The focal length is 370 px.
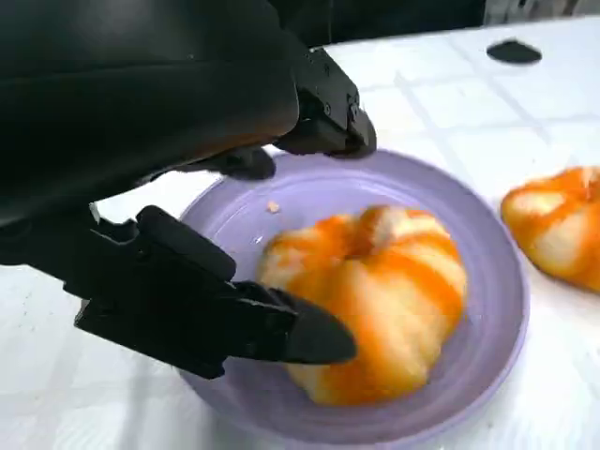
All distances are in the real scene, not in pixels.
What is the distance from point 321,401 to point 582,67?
44.9 cm

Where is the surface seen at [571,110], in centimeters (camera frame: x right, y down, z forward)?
(24.8, -10.9, 33.9)

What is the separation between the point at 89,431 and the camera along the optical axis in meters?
0.174

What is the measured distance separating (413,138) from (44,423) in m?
0.316

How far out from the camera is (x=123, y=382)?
0.189 m

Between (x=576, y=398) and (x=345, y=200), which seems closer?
(x=576, y=398)

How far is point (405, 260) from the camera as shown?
0.155 m

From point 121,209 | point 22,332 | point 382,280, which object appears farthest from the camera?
point 121,209

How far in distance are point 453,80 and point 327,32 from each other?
0.297 m

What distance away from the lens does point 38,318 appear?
0.715ft

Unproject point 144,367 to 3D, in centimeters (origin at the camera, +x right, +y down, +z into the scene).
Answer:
(-8.5, 7.5, 19.4)

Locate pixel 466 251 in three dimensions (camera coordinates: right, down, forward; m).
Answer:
(0.096, 0.015, 0.219)

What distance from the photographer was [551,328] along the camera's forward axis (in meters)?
0.196

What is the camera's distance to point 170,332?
0.315 feet

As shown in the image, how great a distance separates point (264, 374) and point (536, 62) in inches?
17.37

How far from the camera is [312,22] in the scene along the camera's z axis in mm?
593

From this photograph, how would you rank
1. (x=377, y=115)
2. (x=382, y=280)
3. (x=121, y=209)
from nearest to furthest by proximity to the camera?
(x=382, y=280), (x=121, y=209), (x=377, y=115)

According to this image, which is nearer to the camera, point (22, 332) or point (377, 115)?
point (22, 332)

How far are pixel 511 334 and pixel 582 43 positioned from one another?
44.2 cm

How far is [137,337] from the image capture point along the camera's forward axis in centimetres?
9.2

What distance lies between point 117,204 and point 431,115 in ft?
0.930

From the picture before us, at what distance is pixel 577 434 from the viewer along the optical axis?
16.2 centimetres

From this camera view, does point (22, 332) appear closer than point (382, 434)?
No
